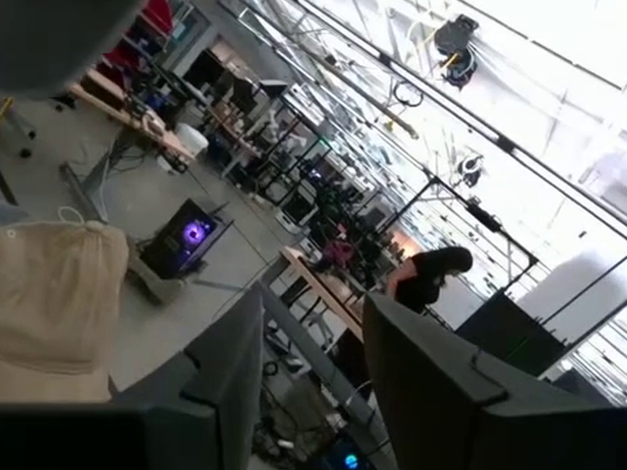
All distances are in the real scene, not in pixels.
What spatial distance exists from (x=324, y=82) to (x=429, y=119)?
1.29 m

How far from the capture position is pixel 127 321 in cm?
231.8

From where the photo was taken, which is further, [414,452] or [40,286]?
[40,286]

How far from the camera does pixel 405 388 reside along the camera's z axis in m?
0.08

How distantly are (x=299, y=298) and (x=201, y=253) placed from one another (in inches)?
30.27

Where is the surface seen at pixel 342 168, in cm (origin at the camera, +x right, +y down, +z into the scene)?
(30.4, -73.9, 497.2)

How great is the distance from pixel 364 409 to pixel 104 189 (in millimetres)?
2409

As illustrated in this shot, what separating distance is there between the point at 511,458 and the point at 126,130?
3189 millimetres

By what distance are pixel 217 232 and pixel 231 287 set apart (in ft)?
3.21

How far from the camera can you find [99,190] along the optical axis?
3.01m

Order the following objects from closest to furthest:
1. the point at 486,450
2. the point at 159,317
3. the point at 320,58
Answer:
1. the point at 486,450
2. the point at 159,317
3. the point at 320,58

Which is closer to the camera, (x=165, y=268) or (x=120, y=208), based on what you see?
(x=165, y=268)

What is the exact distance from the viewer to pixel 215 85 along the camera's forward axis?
4.99 m

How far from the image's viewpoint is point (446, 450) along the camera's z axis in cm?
6.8

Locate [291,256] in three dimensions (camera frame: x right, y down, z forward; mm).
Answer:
(-142, 131, 2708)

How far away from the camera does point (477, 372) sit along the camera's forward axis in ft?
0.22

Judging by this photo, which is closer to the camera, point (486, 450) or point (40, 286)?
point (486, 450)

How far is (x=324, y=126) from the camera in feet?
16.64

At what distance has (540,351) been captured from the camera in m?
3.45

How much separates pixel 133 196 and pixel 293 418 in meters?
2.12

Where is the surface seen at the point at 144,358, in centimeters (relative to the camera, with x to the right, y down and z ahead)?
(-88.1, 64.3, 219.2)

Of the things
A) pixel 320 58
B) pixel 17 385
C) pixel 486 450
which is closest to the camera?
pixel 486 450

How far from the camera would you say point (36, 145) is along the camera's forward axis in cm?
306.2
